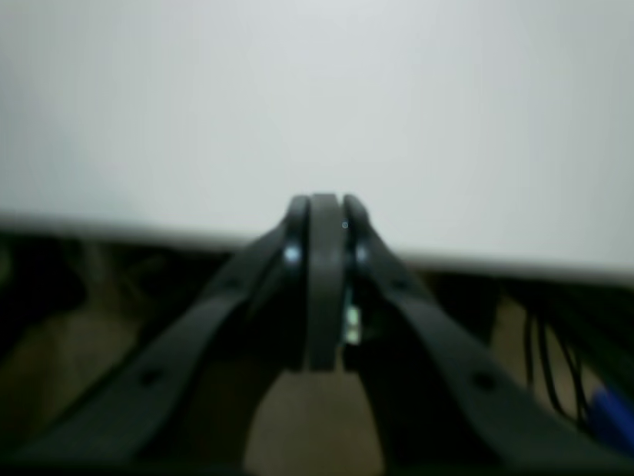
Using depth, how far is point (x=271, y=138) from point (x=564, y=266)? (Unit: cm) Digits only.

12.1

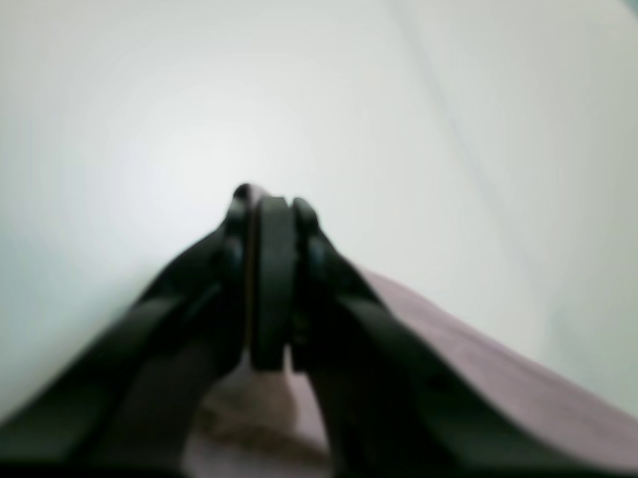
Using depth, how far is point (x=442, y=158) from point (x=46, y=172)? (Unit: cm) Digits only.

21.3

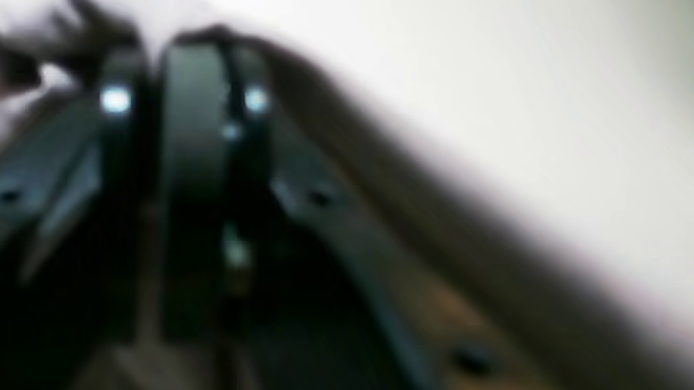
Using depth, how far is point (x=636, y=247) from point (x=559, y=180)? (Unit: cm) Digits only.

5.6

